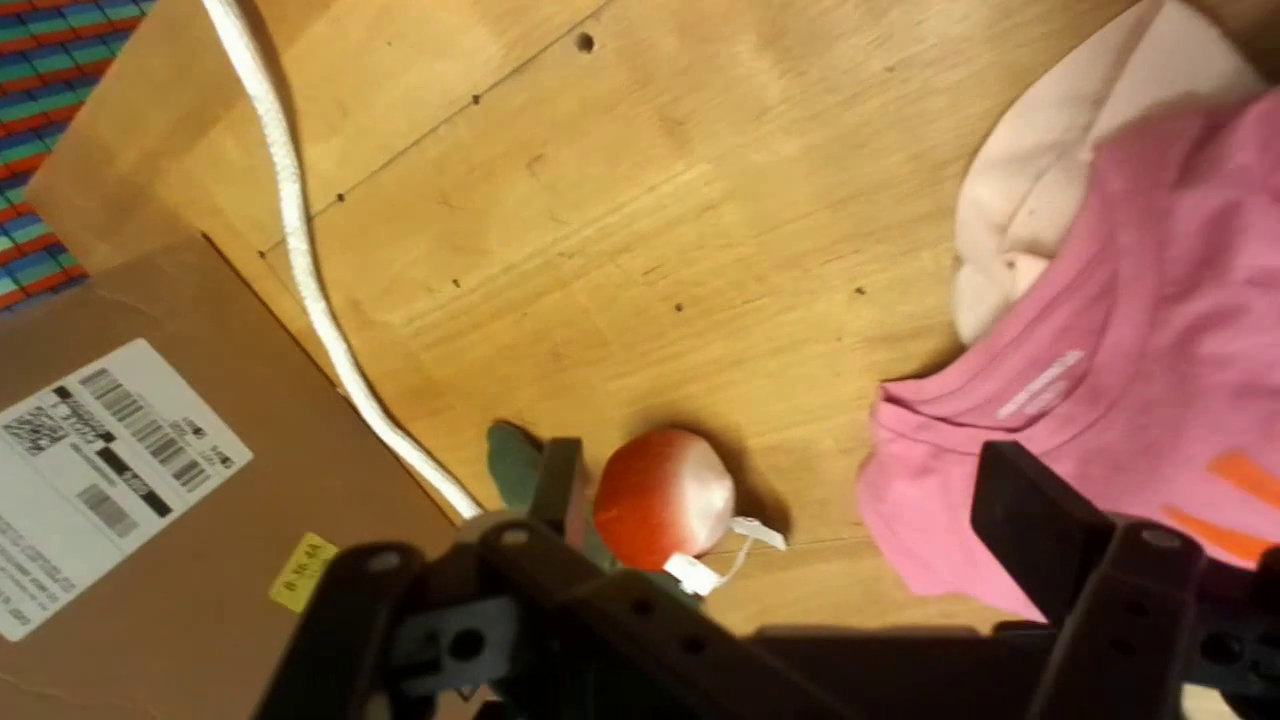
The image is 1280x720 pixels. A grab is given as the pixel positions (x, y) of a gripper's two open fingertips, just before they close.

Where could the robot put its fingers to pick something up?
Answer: [[595, 462], [744, 525]]

